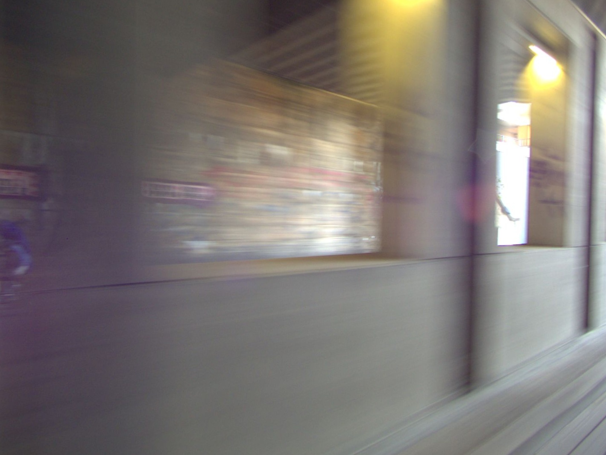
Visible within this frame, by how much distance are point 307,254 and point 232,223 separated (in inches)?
260

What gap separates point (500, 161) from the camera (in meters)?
3.72

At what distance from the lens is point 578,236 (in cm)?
604

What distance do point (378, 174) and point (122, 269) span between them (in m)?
6.11

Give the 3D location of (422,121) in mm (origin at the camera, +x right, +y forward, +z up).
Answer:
(836, 2979, 714)

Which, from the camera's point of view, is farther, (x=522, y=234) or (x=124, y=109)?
(x=522, y=234)

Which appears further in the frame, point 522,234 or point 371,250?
point 522,234

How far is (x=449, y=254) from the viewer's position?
3351 mm

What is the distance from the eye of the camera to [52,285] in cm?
705

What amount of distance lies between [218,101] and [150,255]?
699 centimetres

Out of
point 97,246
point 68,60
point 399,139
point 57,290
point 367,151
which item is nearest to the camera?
point 68,60

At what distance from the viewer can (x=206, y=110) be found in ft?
5.66

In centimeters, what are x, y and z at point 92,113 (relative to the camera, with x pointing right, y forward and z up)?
(-373, 739, 193)

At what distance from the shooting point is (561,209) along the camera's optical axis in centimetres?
514

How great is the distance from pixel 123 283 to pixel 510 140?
6.69 meters

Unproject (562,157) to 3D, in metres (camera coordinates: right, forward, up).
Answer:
(3.11, 5.15, 0.81)

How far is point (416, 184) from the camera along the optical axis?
3012 millimetres

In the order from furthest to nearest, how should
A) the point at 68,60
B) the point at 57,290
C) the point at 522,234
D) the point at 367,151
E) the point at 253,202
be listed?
the point at 253,202 → the point at 57,290 → the point at 522,234 → the point at 367,151 → the point at 68,60

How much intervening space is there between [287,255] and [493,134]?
2.14 metres

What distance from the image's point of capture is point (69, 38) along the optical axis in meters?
1.60

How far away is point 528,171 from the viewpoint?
543cm

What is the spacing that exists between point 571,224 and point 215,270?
653cm

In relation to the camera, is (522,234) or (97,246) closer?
(522,234)
